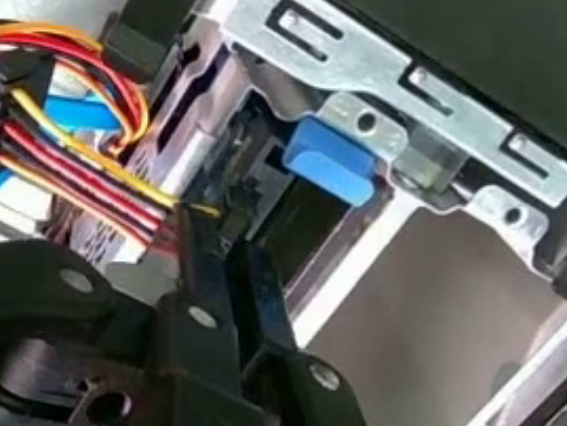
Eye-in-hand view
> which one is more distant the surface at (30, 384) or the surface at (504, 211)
the surface at (504, 211)
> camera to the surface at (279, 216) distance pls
16.5 centimetres
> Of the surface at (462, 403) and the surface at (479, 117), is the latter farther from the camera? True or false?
false
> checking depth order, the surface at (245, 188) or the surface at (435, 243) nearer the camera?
the surface at (245, 188)
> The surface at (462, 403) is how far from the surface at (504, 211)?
5.6 centimetres
